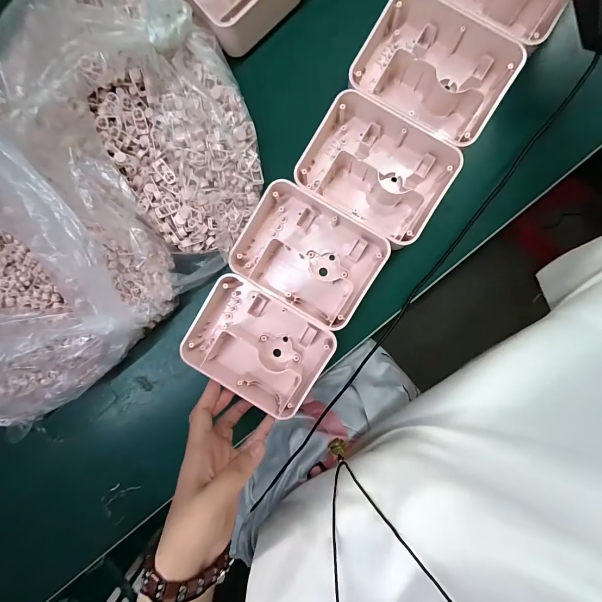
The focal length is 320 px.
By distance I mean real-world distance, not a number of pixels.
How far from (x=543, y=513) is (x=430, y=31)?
0.38m

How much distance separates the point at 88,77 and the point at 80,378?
29.6 cm

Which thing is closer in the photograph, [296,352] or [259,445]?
[259,445]

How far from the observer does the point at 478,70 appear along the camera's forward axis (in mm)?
298

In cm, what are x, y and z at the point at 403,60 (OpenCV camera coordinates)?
(9.4, -22.0, 28.8)

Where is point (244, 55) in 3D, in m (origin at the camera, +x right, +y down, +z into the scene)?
(-0.057, -0.249, 0.319)

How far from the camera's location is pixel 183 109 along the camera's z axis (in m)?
0.30

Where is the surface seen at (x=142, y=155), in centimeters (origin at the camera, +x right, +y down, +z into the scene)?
(-16.1, -14.7, 32.0)

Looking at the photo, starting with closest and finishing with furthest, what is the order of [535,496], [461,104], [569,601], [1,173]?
[569,601]
[535,496]
[1,173]
[461,104]

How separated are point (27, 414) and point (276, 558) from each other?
286 mm

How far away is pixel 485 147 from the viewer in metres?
0.36

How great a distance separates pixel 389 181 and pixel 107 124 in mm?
289

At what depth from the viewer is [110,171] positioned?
0.29 meters

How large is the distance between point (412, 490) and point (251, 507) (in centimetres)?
29.5

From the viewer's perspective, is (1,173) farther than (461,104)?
No

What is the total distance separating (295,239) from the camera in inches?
12.90

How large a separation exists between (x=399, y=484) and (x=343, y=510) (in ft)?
0.16

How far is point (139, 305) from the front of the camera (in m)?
0.30

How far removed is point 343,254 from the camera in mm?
324

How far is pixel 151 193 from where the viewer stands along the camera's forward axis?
12.13 inches

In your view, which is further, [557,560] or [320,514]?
[320,514]

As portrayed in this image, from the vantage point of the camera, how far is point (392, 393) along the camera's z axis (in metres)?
0.44

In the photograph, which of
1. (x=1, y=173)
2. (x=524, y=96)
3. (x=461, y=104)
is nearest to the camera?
(x=1, y=173)
